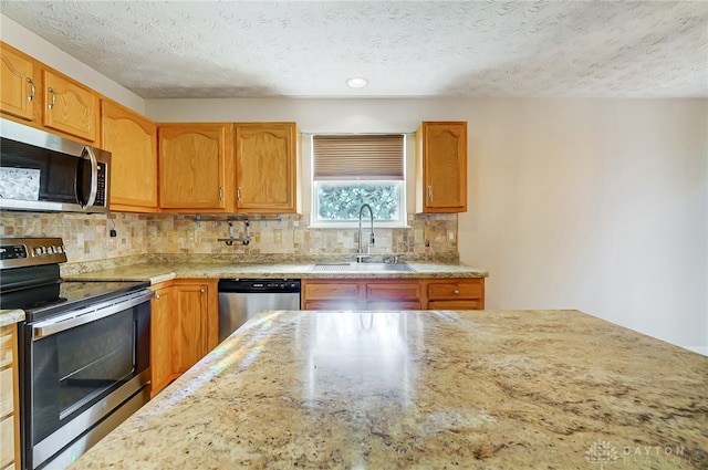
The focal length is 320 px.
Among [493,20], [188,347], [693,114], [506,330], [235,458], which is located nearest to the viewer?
[235,458]

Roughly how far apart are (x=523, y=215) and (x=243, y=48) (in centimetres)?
274

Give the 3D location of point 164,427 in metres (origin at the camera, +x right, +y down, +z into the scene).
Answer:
(-0.31, 0.31, 0.52)

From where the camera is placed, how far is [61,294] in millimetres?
1629

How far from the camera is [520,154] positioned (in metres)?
3.04

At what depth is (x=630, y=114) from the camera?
9.98ft

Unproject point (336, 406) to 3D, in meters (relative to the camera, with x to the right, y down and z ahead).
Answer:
(-0.03, 0.31, 0.58)

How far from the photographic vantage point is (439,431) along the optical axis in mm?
498

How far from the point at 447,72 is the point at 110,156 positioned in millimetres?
2457

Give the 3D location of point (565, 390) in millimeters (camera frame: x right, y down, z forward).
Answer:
(416, 306, 627)

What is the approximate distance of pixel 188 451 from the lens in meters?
0.46

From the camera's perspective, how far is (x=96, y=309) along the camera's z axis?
1.66 m

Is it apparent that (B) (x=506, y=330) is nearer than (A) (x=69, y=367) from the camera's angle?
Yes

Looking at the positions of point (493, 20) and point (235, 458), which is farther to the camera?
point (493, 20)

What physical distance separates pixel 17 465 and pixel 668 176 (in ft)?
16.2

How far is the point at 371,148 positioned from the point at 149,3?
1.91m

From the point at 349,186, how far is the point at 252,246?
1.09m

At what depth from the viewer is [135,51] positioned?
7.22ft

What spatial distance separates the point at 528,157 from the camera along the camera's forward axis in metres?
3.04

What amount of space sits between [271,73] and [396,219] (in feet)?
5.49

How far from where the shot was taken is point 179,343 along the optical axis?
2.41m

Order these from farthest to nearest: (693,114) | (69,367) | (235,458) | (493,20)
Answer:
(693,114) > (493,20) > (69,367) > (235,458)

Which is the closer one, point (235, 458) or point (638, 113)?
point (235, 458)
